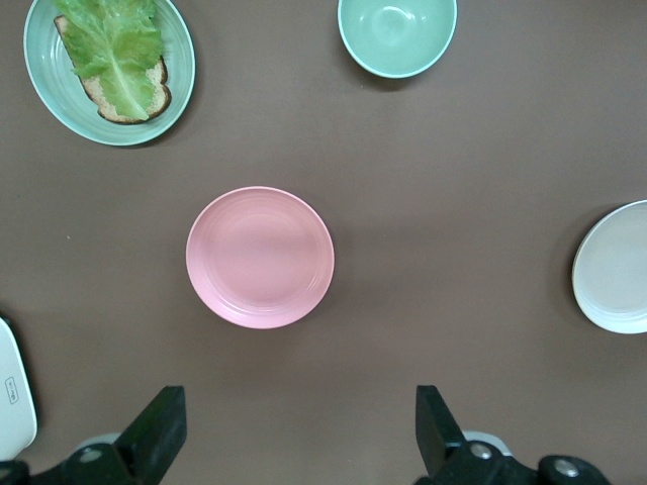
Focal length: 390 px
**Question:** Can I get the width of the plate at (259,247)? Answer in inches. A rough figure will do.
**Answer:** 8

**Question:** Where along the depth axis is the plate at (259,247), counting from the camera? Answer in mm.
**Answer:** 547

